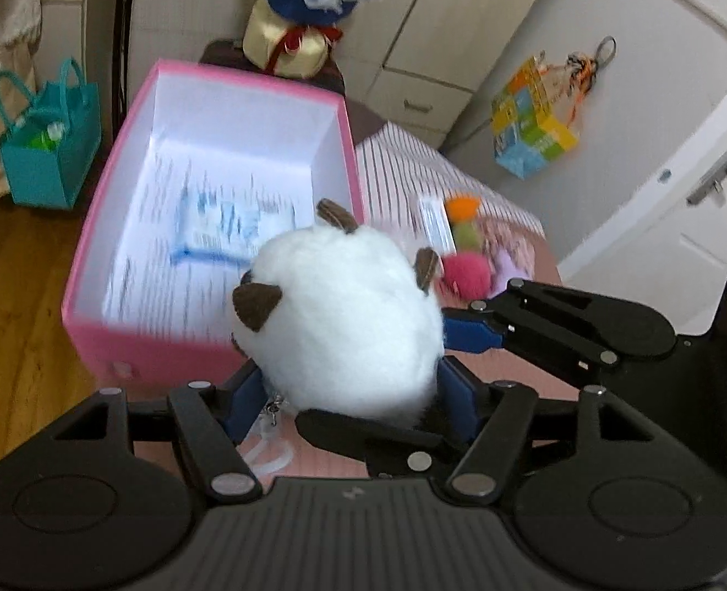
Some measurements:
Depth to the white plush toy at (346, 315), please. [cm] 11.9 cm
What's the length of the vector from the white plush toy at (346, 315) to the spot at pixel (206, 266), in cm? 27.9 cm
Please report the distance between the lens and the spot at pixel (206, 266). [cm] 35.9 cm
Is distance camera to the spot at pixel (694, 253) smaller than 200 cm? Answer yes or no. Yes
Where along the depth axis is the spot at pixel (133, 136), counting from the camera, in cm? 30.2 cm
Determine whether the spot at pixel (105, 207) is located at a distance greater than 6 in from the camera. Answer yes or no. Yes
